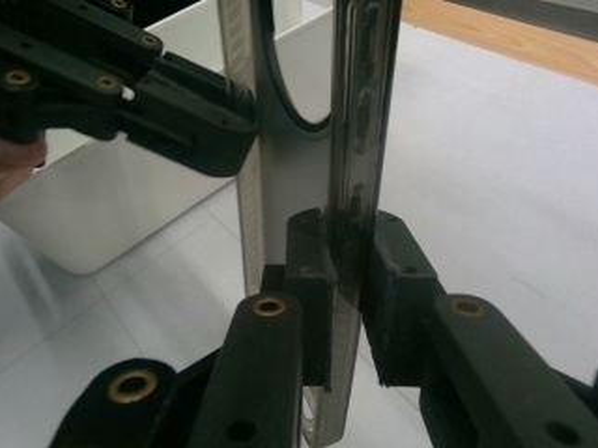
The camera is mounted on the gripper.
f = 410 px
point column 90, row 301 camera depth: 0.274 m.
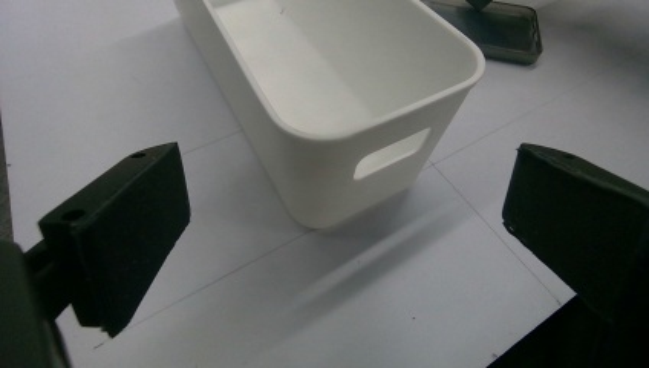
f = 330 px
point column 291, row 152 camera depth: 0.127 m.
